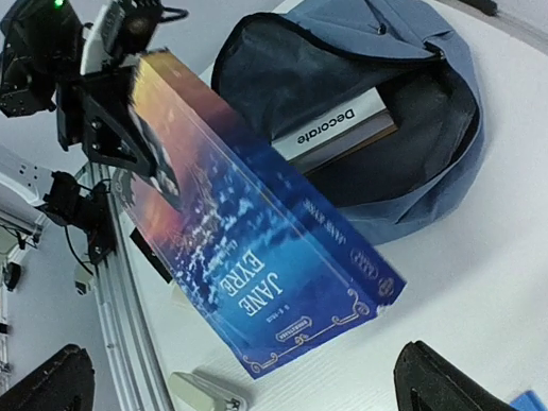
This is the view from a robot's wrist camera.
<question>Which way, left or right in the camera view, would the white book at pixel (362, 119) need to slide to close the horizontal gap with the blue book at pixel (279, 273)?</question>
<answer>left</answer>
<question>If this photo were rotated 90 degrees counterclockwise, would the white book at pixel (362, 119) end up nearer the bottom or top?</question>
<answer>top</answer>
